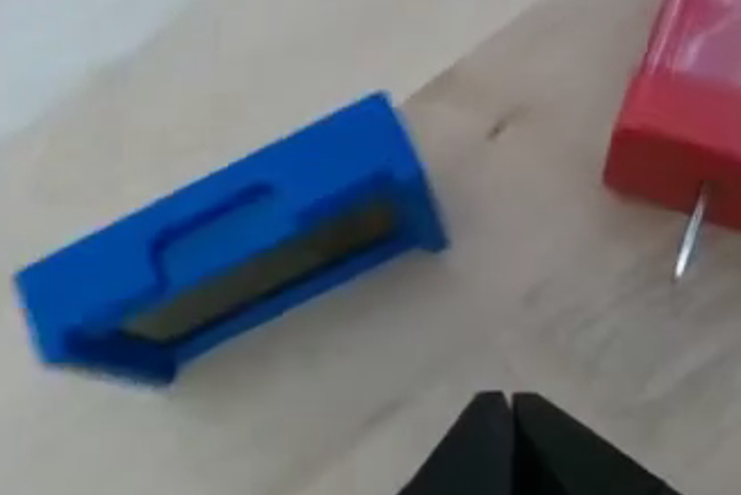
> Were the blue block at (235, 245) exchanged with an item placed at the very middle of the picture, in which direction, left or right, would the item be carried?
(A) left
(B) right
(A)
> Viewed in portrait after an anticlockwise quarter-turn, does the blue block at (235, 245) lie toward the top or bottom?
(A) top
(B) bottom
(B)
